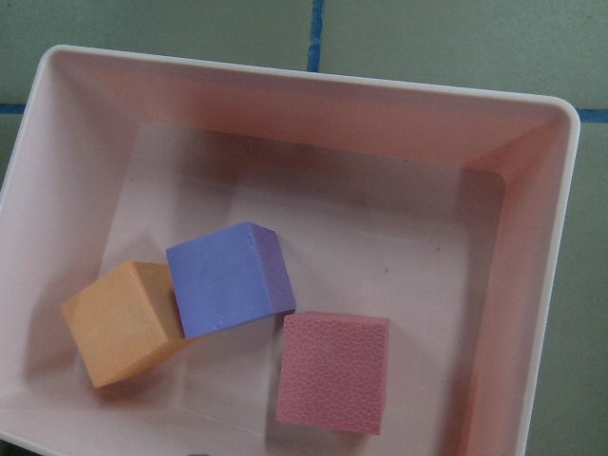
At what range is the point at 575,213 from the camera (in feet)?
0.965

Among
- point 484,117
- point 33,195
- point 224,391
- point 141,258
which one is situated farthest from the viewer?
point 141,258

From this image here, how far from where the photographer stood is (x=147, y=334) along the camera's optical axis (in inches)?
10.72

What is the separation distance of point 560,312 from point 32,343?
36.1 centimetres

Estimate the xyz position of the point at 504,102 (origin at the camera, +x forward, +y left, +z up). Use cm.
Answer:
(22.0, -10.1, 6.2)

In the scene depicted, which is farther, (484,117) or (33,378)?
(33,378)

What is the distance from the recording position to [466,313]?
0.967ft

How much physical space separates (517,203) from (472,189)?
0.035 meters

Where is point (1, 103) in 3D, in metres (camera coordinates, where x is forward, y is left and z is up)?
(0.412, 0.286, 0.117)

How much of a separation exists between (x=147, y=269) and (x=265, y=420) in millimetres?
134

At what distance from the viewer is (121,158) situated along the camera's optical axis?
1.179ft

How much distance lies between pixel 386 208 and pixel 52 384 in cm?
27.4

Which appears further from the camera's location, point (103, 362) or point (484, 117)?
point (103, 362)

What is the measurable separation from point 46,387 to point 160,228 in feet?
0.455

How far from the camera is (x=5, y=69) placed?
417 mm

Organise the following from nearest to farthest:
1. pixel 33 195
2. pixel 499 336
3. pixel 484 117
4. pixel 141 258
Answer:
1. pixel 484 117
2. pixel 499 336
3. pixel 33 195
4. pixel 141 258

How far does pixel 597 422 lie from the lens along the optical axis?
274 millimetres

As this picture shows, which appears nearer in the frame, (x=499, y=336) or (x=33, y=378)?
(x=499, y=336)

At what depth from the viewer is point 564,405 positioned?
10.97 inches

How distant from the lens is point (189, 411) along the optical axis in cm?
32.2

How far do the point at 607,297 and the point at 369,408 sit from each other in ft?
0.577

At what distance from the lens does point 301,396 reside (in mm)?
244

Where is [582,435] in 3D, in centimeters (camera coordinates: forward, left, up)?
(27.4, -17.5, -13.2)
